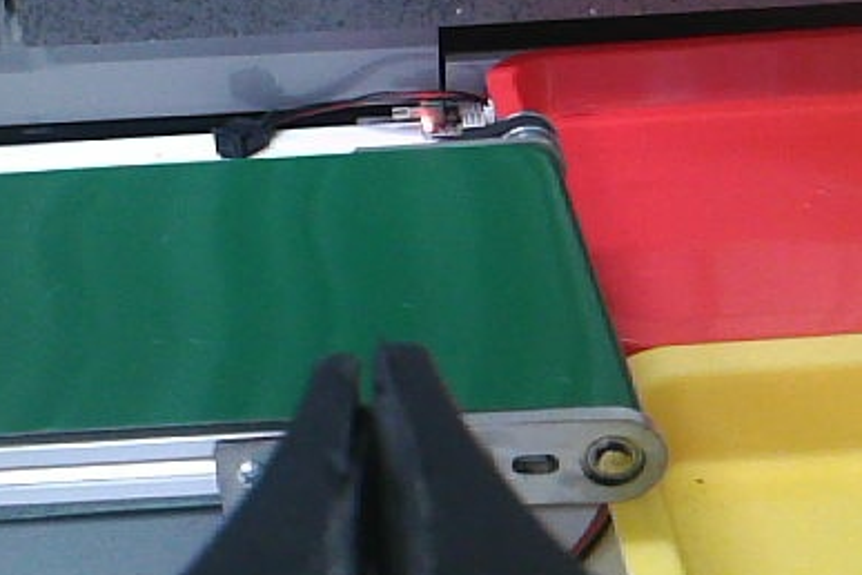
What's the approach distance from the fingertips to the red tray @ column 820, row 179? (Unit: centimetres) about 36.0 centimetres
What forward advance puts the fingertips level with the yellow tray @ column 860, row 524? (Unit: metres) about 0.157 metres
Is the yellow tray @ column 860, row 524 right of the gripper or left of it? right
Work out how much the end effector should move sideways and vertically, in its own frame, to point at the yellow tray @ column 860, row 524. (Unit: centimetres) 14.2 centimetres to the right and 14.4 centimetres down
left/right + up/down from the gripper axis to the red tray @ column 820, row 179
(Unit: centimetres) 20.8 centimetres to the right and 12.2 centimetres down
